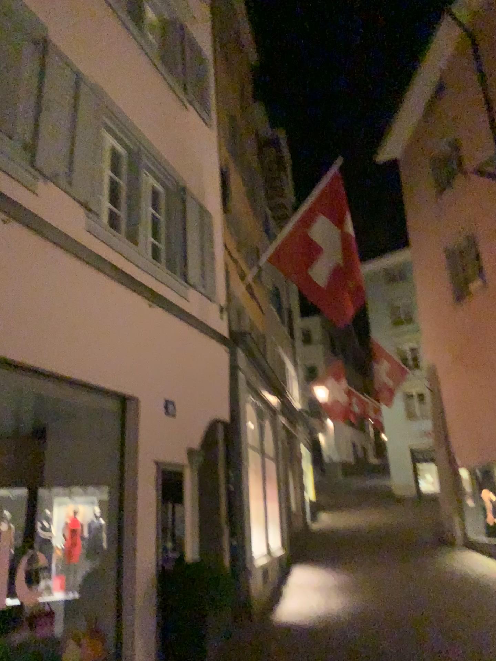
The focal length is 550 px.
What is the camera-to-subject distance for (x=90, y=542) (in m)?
4.50

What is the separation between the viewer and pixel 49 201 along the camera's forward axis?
13.7ft

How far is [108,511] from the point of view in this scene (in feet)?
15.4

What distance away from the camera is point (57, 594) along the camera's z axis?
13.0 feet

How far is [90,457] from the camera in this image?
15.2ft

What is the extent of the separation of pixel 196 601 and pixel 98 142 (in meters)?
4.03

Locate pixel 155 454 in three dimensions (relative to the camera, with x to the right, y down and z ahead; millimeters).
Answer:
(-825, 1176, 4934)

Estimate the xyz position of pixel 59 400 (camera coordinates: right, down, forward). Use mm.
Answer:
(-1459, 597, 4277)

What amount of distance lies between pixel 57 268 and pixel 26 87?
1.39 m

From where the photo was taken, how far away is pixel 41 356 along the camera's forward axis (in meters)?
3.87

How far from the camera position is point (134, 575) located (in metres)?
4.47

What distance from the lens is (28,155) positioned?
4066 mm

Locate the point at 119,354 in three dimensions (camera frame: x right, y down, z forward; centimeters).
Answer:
(-111, 26, 475)

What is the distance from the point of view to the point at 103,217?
484cm
